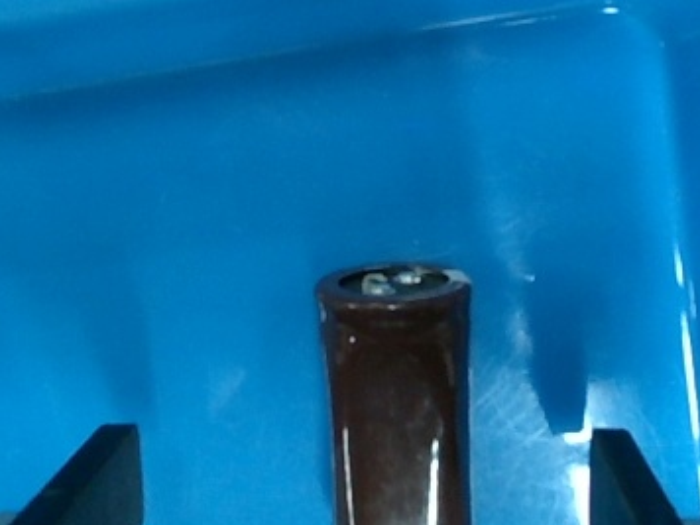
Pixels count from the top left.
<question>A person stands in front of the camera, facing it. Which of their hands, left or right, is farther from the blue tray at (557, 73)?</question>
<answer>right</answer>
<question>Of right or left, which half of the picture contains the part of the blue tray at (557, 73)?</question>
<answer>right</answer>
